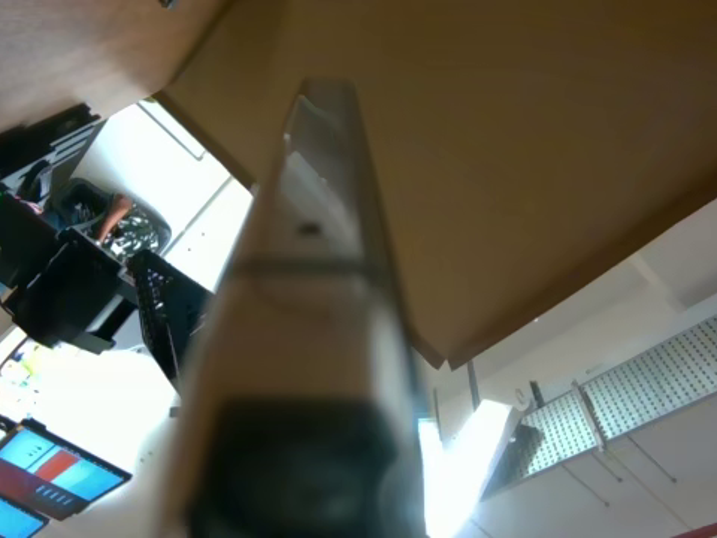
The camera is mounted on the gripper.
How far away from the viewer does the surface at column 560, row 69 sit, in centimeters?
78.1 centimeters

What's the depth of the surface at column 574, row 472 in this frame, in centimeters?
258.4 centimeters

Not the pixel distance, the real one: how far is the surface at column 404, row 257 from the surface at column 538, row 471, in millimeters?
2217 millimeters

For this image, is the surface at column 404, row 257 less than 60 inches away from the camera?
yes

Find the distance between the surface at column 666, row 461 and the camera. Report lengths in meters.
2.446 meters

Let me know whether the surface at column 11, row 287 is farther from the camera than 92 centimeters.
no

